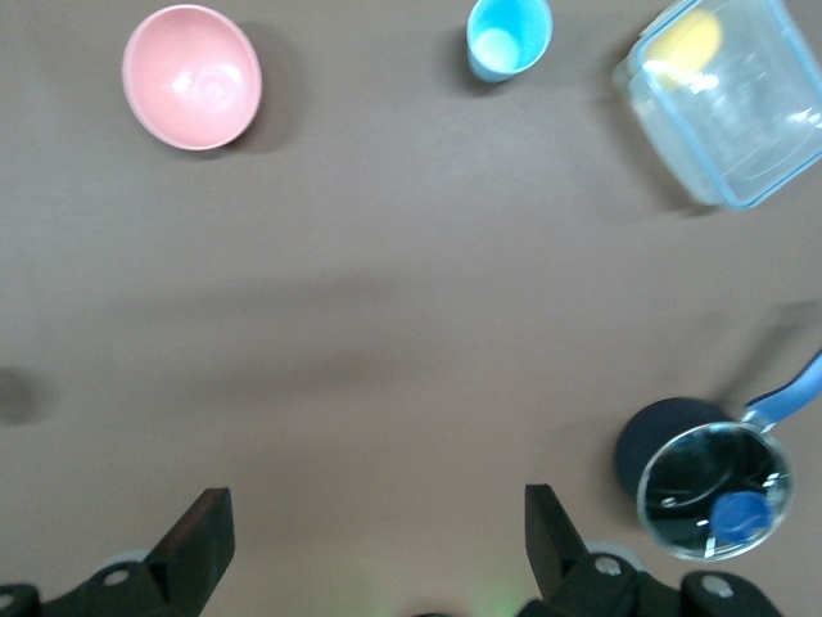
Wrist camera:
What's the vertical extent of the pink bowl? I'd say 53mm.
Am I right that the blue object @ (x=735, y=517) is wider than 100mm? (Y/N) N
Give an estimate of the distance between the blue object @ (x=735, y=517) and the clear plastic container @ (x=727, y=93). Straight line: 438mm.
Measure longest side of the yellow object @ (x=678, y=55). Somewhere around 82mm.
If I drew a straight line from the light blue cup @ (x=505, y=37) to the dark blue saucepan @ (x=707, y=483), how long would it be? About 570mm apart.
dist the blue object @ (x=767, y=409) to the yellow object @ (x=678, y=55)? Straight line: 386mm.
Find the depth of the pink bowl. Maybe 527mm.
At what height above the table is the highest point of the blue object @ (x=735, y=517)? It reaches 124mm.
